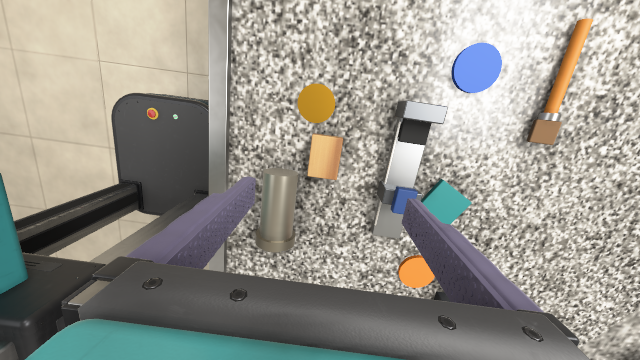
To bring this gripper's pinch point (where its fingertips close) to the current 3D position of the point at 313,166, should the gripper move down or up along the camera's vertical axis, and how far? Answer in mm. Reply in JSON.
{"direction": "up", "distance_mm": 40}

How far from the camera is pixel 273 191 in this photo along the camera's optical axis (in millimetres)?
371

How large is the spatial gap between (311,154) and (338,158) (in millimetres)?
44

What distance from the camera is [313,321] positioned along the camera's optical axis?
62 millimetres

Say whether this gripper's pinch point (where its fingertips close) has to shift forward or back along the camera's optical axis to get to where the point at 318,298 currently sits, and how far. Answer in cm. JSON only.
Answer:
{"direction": "back", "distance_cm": 13.8}

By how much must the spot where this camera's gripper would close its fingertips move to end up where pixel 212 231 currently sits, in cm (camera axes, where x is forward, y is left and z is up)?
(-7.7, 6.6, -1.0)

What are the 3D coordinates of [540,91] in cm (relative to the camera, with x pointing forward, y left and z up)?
(36.8, -33.6, 13.5)

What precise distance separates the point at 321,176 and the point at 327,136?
0.066m

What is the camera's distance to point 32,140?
136.1cm

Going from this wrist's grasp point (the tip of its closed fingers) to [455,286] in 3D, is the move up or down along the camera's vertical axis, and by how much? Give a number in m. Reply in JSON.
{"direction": "down", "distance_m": 0.036}

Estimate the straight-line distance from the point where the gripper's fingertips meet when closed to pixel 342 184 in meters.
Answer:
0.218

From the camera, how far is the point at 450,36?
35.1 cm

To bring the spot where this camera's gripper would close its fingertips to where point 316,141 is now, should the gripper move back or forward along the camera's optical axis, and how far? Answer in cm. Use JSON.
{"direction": "forward", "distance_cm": 17.5}

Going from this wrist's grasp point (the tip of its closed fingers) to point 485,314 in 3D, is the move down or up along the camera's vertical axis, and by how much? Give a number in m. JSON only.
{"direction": "down", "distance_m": 0.022}

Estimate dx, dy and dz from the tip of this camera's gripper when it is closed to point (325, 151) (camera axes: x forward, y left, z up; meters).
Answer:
(0.179, 0.000, 0.064)

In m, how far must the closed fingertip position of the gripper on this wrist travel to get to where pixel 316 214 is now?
0.238

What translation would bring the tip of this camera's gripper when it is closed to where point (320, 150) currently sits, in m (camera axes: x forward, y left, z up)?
(0.179, 0.008, 0.065)

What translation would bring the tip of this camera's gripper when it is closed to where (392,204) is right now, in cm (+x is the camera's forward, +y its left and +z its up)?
(16.8, -10.4, -2.0)

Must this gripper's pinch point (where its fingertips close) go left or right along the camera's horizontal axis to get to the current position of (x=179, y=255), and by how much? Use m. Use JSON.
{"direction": "left", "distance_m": 0.066}

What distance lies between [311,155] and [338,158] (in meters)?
0.044
